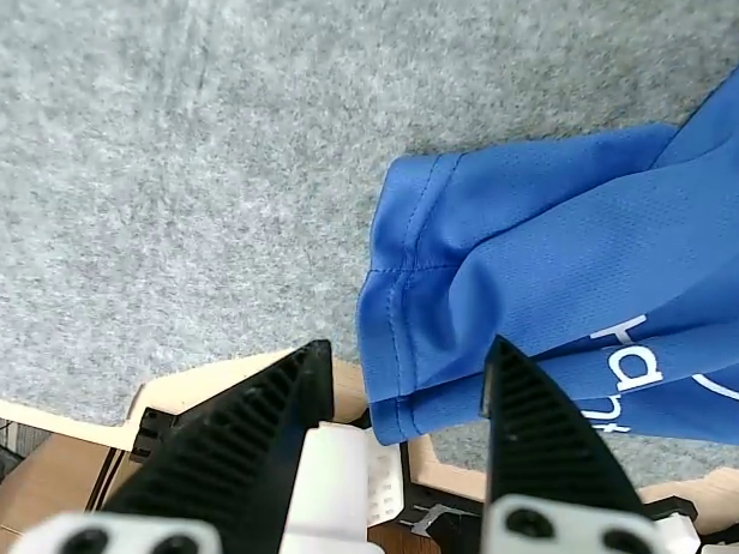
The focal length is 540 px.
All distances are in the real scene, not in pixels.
Between pixel (406, 464) and pixel (197, 184), what's the distance? A rough figure will do. Reply in plain English.
Straight line: 179 mm.
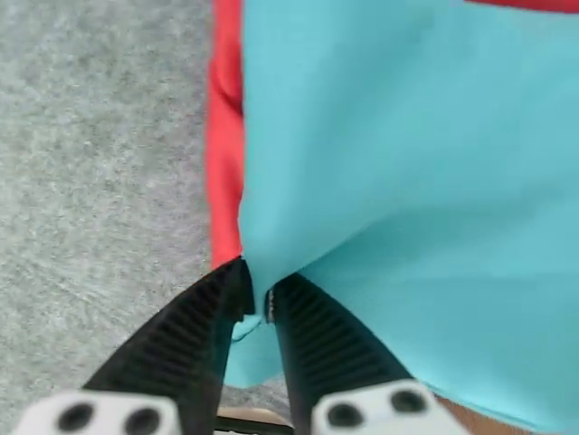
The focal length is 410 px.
Between pixel (331, 341) and pixel (89, 391), what's the distance? A rough figure will do. Reply in plain English.
Straight line: 52 mm.
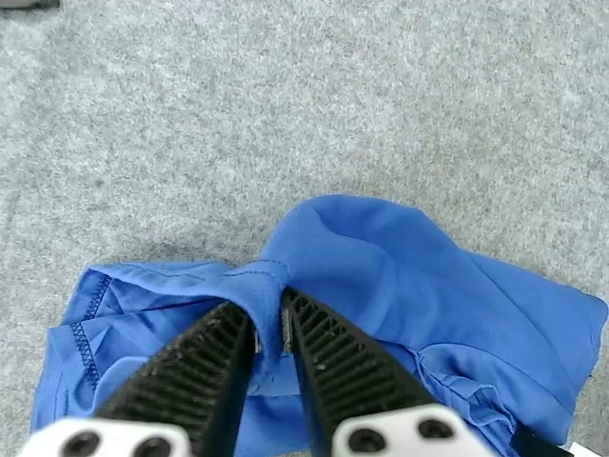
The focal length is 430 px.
Between pixel (461, 136) and pixel (210, 184), what's the distance? A rough figure will do. Reply in plain English.
Straight line: 176 mm.
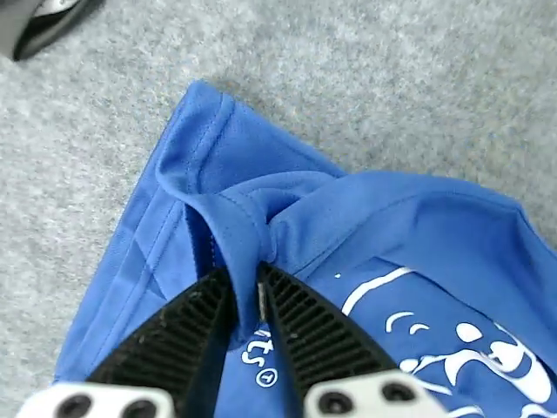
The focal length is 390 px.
Between pixel (53, 302) and pixel (330, 207), what's the distance? A rough figure will do. Reply in plain English.
Straight line: 178 mm.
